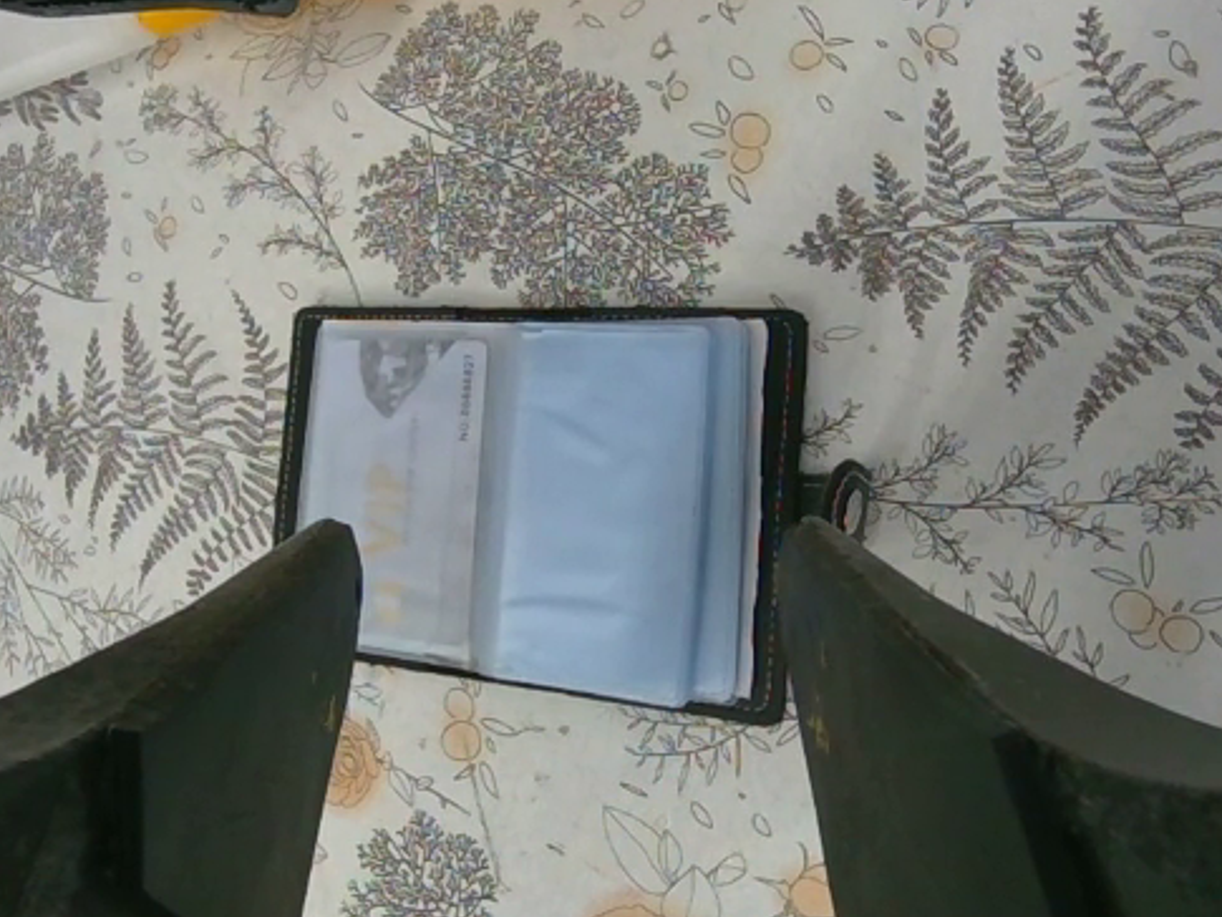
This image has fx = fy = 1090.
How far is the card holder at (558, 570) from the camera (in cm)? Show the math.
True size ≈ 10.0 cm
Edge pixels: (524, 682), (551, 311)
Size in the image = √((551 - 524)² + (682 - 311)²) = 372 px
Depth = focal length · true size / size in the image = 1090 · 10.0 / 372 = 29.3 cm
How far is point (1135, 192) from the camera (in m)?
0.25
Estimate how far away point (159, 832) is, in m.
0.08
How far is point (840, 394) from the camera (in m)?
0.27
